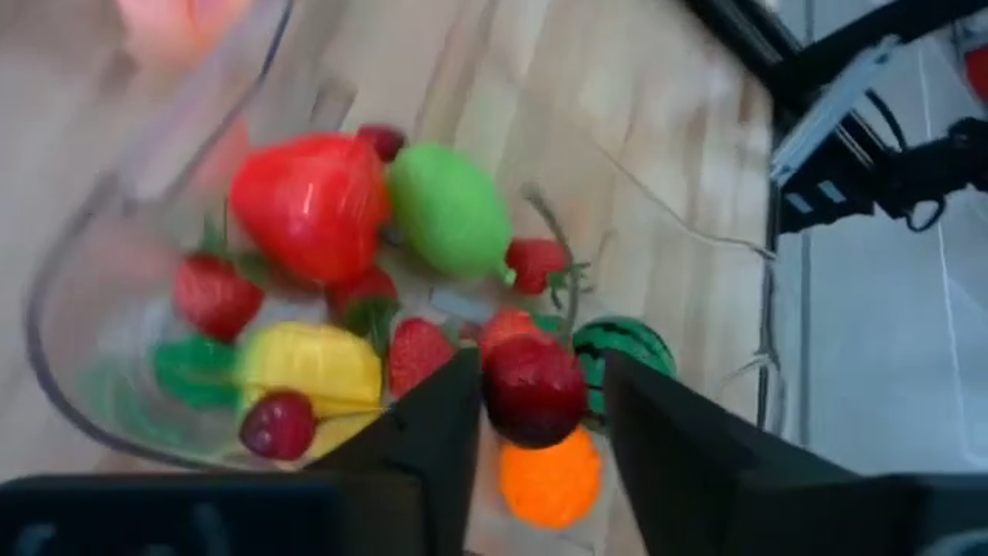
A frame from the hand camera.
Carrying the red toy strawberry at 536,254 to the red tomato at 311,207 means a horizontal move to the left in the frame.
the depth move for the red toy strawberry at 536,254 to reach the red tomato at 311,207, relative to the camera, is closer
